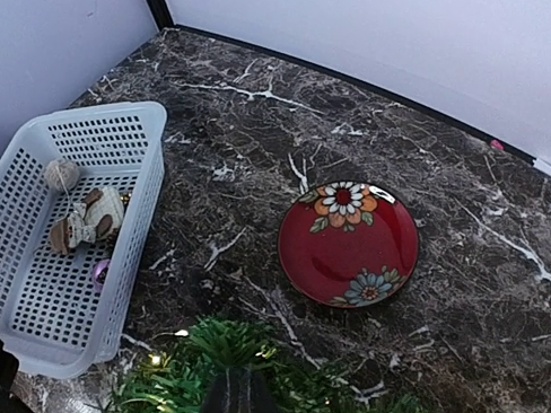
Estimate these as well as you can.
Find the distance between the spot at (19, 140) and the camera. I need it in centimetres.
48 cm
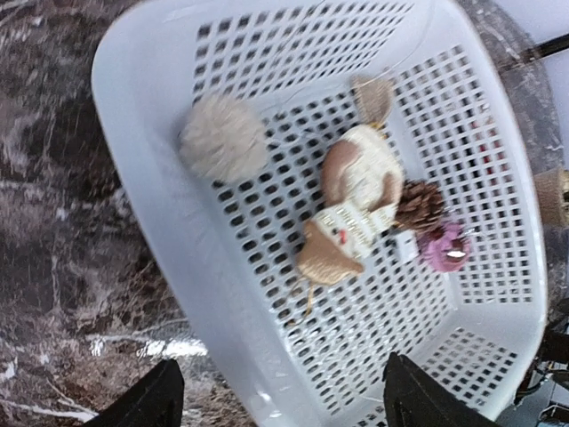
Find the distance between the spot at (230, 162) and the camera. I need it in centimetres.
17 cm
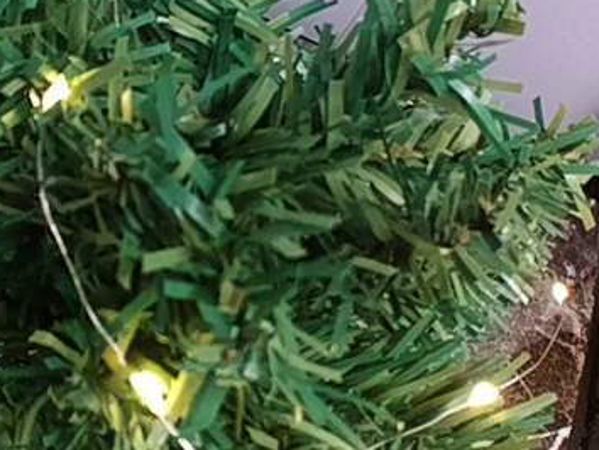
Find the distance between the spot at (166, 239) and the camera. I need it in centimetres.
7 cm
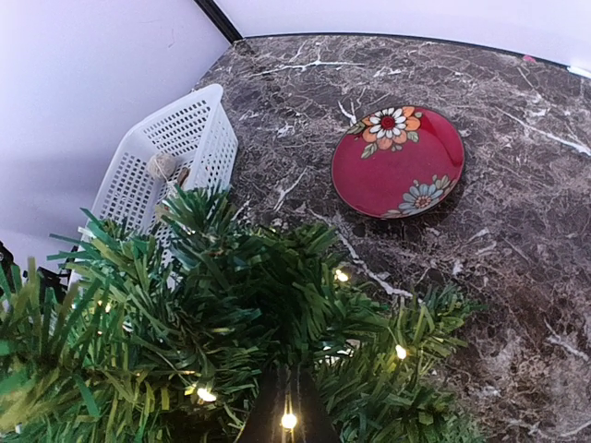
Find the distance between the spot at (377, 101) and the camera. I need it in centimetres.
41 cm
